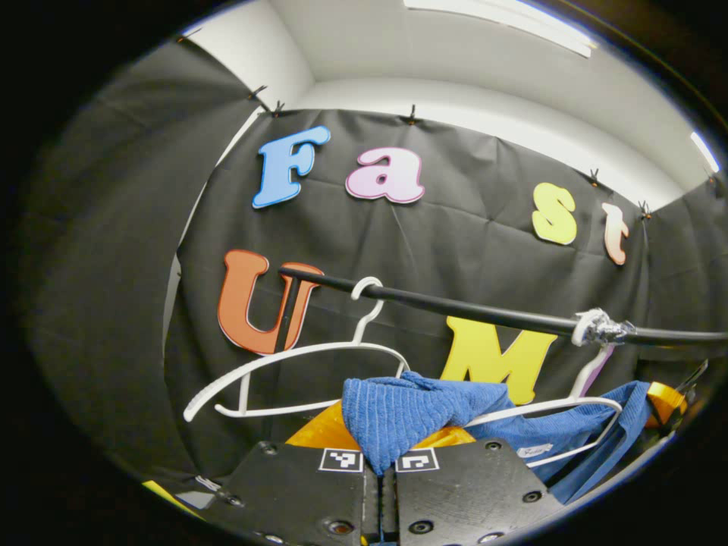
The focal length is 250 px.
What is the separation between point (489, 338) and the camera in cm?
46.0

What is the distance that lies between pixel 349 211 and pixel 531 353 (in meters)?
0.60

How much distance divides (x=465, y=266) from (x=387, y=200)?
0.872ft

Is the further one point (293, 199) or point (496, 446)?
point (293, 199)

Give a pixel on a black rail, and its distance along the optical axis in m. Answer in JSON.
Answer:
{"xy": [488, 311], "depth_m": 0.180}

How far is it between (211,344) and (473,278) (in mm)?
712

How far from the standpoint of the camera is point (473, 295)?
51.3cm

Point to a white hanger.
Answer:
(575,402)

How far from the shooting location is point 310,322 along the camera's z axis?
1.748ft

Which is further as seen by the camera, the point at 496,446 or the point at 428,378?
the point at 428,378

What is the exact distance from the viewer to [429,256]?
0.55 metres

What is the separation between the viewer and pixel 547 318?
0.15 meters

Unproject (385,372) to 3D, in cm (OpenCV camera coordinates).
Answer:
(4.6, 25.4, 50.0)

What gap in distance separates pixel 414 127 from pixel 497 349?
0.76m

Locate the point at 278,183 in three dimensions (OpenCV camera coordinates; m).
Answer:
(-0.241, -0.282, 0.608)

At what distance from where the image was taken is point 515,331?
463 millimetres

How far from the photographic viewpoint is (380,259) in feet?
1.82

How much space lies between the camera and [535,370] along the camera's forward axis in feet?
1.44
